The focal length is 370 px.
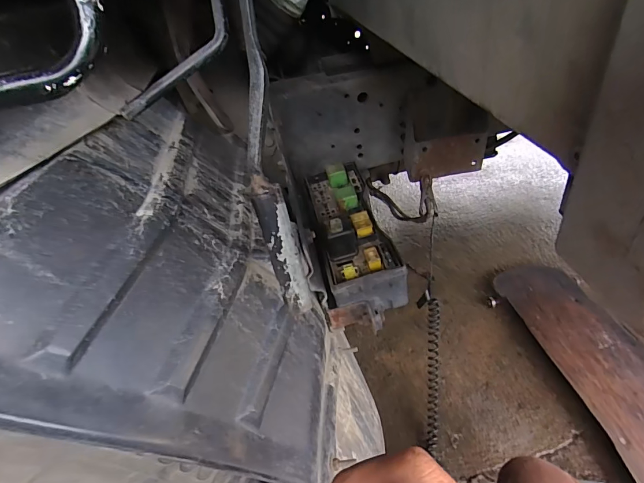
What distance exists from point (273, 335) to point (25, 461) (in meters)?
0.200

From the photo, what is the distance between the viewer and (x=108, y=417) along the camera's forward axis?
0.230 m

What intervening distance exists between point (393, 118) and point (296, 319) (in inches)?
17.80

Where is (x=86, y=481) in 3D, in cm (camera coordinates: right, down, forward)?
(-19.3, 19.9, 32.9)

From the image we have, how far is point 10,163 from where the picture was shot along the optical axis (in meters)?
0.245

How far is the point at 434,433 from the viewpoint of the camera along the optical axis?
79.2 centimetres

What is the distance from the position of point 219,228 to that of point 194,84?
122mm

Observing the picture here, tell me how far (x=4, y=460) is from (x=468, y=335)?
3.161 ft

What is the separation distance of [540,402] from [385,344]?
1.284ft

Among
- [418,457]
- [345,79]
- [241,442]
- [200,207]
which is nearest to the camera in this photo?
[418,457]

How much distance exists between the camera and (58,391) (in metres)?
0.218

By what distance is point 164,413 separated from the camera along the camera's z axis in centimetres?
25.3

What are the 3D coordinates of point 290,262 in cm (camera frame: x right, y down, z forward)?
(-2.1, 1.5, 26.8)

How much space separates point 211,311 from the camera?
0.962ft

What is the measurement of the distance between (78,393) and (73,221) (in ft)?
0.336

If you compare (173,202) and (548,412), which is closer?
(173,202)

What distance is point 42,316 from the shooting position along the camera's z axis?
0.226 m

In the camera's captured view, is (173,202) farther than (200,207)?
No

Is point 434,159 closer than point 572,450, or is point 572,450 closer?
point 434,159

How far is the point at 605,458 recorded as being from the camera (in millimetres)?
709

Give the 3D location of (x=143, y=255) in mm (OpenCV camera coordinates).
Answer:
(-120, 9, 267)

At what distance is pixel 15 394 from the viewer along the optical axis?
20.6cm

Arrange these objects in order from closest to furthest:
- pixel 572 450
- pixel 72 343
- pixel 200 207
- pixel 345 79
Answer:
pixel 72 343, pixel 200 207, pixel 345 79, pixel 572 450
